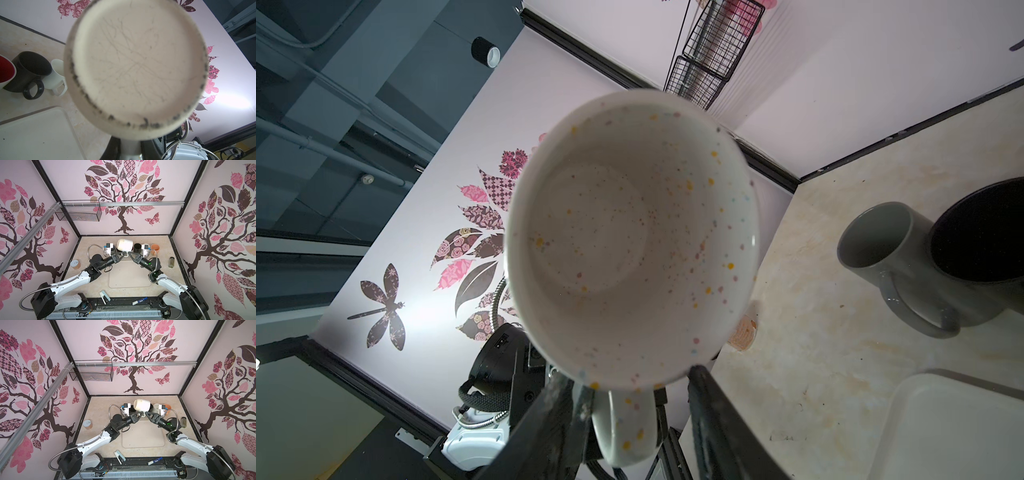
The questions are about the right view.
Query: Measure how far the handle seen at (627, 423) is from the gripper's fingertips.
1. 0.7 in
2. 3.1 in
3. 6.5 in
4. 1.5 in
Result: 1
